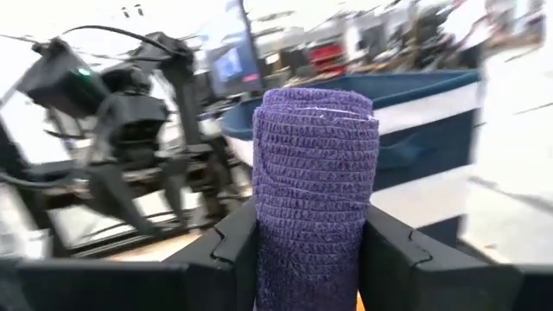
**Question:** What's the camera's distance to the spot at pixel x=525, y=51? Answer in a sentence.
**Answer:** The camera is separated from the spot at pixel x=525, y=51 by 12.6 feet.

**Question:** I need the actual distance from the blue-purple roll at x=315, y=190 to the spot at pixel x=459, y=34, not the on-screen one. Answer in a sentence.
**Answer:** The straight-line distance between the blue-purple roll at x=315, y=190 and the spot at pixel x=459, y=34 is 15.5 feet.

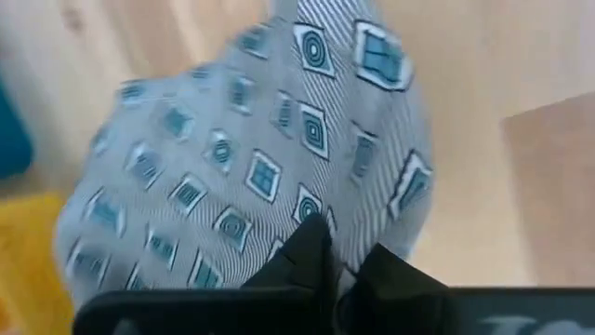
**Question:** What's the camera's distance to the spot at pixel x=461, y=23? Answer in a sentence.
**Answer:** The camera is separated from the spot at pixel x=461, y=23 by 0.4 feet.

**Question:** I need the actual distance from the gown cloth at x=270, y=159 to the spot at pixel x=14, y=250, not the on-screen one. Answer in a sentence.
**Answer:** The straight-line distance between the gown cloth at x=270, y=159 and the spot at pixel x=14, y=250 is 0.5 feet.

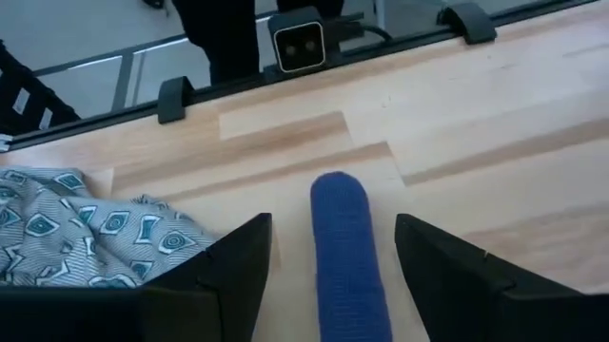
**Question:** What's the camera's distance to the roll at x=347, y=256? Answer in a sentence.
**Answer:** The camera is separated from the roll at x=347, y=256 by 0.6 feet.

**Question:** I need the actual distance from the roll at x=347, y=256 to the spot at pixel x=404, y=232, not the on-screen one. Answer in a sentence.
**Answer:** The straight-line distance between the roll at x=347, y=256 and the spot at pixel x=404, y=232 is 0.3 feet.

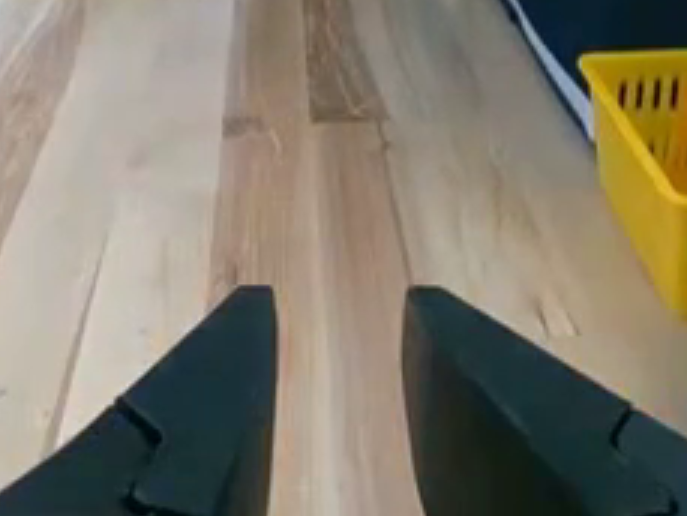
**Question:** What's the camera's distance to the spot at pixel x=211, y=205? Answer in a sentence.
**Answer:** The camera is separated from the spot at pixel x=211, y=205 by 1.4 feet.

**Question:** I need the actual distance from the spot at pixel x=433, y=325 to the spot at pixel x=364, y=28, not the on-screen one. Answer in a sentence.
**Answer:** The straight-line distance between the spot at pixel x=433, y=325 and the spot at pixel x=364, y=28 is 1.6 feet.

